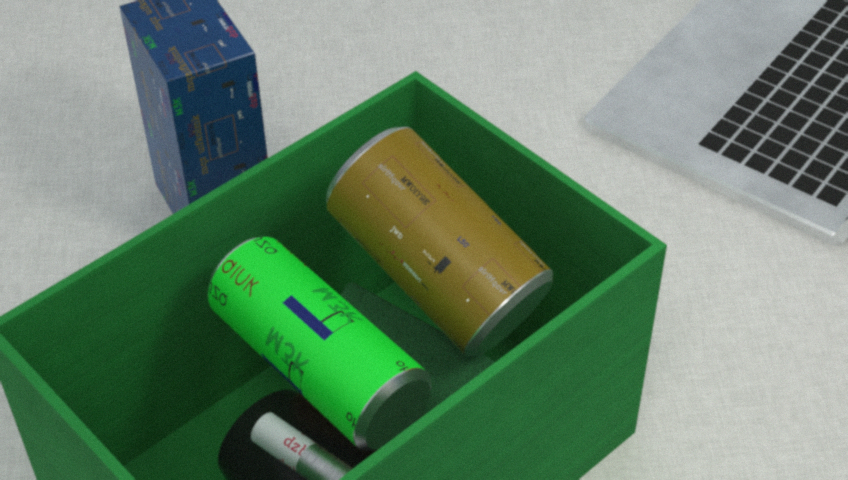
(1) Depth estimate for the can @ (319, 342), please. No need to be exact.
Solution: ~0.73 m
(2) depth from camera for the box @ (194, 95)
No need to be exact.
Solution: ~0.88 m
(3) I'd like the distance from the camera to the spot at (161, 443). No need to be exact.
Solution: ~0.86 m
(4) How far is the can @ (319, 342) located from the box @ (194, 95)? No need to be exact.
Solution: ~0.23 m
